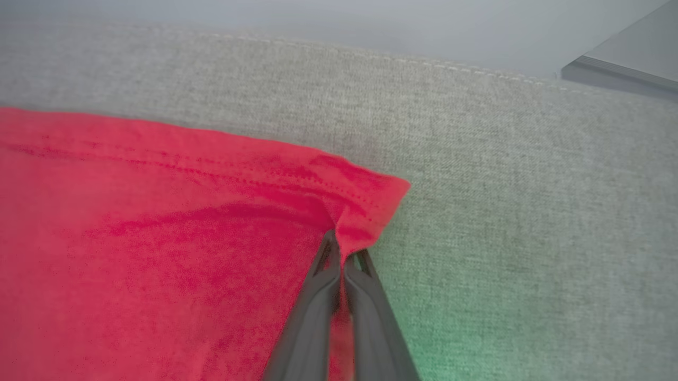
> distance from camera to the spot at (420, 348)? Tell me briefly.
The spot at (420, 348) sits about 11.9cm away.
